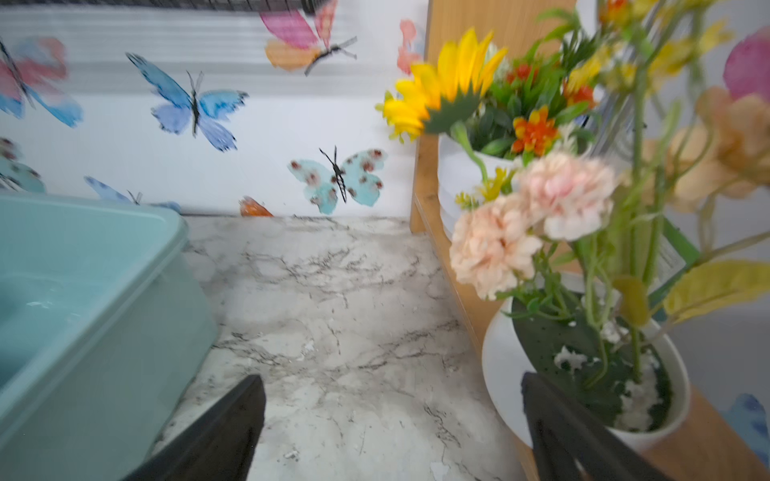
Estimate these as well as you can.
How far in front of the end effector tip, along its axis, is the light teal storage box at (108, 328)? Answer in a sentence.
Along where the gripper points, the separation between its tips and the light teal storage box at (108, 328) is 61 mm.
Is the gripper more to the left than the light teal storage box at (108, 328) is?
No.
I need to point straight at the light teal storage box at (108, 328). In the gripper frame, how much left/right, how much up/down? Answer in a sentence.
The sideways and vertical offset from the gripper's axis to the light teal storage box at (108, 328) is 172 mm left and 32 mm down.
